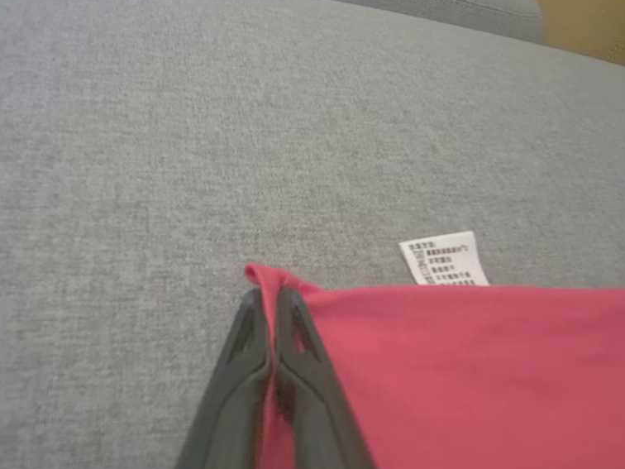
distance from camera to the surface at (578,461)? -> 102 millimeters, roughly.
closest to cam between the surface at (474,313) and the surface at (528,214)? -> The surface at (474,313), it seems.
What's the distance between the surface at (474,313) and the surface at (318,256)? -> About 48 millimeters.
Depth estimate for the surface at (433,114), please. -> Looks like 186 millimeters.
